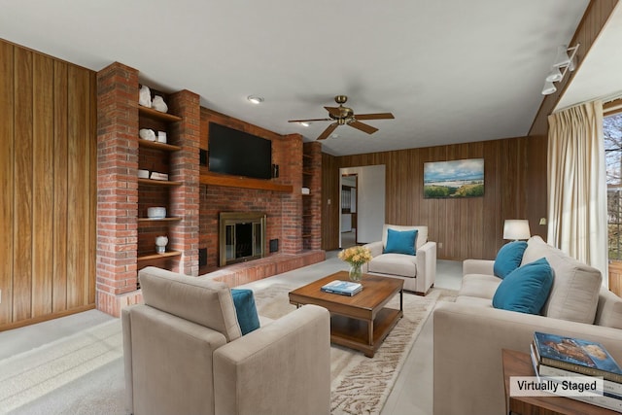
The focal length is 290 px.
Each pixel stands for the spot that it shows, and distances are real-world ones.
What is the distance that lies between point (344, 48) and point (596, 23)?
1.71 m

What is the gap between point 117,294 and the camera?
2.95 metres

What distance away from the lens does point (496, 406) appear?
1.33m

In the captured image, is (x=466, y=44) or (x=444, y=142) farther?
(x=444, y=142)

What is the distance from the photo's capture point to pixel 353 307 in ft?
7.16

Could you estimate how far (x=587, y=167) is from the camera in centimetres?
296

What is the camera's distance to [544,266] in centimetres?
164

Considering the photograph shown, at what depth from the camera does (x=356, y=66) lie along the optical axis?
291 centimetres

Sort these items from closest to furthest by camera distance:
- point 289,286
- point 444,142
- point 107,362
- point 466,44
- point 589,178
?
point 107,362 → point 466,44 → point 589,178 → point 289,286 → point 444,142

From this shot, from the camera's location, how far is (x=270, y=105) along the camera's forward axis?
4078 mm

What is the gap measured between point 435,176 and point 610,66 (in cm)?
420

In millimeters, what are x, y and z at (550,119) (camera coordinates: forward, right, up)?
(3416, 2812, 1038)

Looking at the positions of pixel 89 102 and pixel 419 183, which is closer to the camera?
pixel 89 102

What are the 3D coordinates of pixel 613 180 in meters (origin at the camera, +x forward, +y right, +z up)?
(2.96, 3.08, 0.28)

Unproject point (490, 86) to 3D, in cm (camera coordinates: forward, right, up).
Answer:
(332, 205, 139)

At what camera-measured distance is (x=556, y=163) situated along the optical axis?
3.32 meters

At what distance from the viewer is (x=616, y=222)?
2957 millimetres

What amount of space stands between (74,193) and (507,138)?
7.02 m

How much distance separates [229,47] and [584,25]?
2.74 metres

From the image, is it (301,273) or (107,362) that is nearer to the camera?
(107,362)

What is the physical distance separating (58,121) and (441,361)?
378cm

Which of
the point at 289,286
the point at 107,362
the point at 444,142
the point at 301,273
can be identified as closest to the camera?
the point at 107,362

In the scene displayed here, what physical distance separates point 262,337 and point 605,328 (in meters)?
1.43
